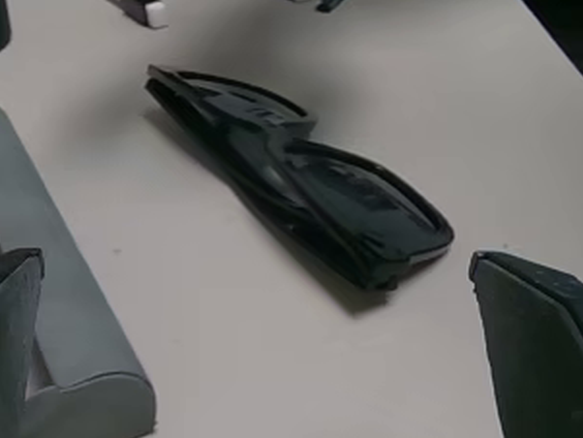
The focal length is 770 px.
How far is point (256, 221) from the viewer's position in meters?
0.252

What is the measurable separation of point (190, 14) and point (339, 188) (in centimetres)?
20.2

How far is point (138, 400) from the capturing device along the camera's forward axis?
0.177m

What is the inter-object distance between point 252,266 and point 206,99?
0.079 meters

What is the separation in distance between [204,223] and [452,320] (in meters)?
0.086

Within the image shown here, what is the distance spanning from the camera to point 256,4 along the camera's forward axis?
408 mm

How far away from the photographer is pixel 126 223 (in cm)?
25.1

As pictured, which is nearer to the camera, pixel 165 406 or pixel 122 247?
pixel 165 406

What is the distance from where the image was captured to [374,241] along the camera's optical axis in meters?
0.219

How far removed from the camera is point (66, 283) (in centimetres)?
19.3

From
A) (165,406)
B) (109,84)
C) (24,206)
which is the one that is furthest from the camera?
(109,84)

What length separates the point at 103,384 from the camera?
17.0cm

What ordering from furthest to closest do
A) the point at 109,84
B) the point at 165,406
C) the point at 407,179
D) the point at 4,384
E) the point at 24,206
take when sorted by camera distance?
1. the point at 109,84
2. the point at 407,179
3. the point at 24,206
4. the point at 165,406
5. the point at 4,384

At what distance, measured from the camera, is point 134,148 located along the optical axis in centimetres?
29.1

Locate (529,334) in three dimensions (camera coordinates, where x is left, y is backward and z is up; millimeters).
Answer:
(-32, -107, -16)

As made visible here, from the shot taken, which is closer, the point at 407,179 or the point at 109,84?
the point at 407,179

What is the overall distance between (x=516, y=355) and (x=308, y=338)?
10.3cm

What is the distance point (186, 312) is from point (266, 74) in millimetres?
153

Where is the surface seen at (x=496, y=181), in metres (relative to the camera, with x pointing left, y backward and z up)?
(-0.069, -0.267, 0.013)

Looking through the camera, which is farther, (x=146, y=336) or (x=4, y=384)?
(x=146, y=336)

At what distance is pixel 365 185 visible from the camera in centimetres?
24.6

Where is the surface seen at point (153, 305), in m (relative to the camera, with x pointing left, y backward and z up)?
(0.040, -0.219, -0.025)

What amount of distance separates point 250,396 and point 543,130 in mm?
163
